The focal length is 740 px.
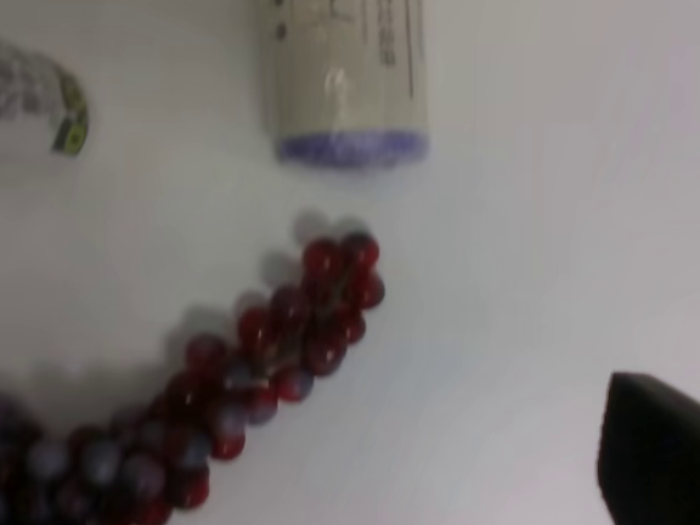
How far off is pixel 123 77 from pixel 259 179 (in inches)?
3.03

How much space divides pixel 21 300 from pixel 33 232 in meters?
0.032

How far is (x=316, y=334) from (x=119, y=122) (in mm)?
135

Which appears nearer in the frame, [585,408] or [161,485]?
[161,485]

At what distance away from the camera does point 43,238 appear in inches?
13.84

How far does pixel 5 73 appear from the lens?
0.879 ft

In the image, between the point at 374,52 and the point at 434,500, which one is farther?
the point at 434,500

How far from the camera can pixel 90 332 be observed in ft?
1.156

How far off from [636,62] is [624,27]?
1.7 cm

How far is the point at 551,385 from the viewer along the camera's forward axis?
1.127ft

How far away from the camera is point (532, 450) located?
34.5 centimetres

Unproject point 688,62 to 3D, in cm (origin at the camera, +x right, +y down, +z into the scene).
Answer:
(15.2, -8.9, 33.5)

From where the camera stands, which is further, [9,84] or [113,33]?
[113,33]

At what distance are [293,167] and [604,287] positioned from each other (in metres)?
0.153

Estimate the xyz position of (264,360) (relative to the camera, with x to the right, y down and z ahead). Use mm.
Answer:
(-37, 43, 325)

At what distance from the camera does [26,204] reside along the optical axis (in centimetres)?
35.1

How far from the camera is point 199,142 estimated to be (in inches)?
13.65

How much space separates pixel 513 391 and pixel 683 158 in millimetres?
131

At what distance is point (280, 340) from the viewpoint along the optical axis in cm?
32.8

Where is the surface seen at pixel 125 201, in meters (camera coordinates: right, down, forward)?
(-0.104, -0.028, 0.349)

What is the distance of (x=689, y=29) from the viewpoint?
335 mm
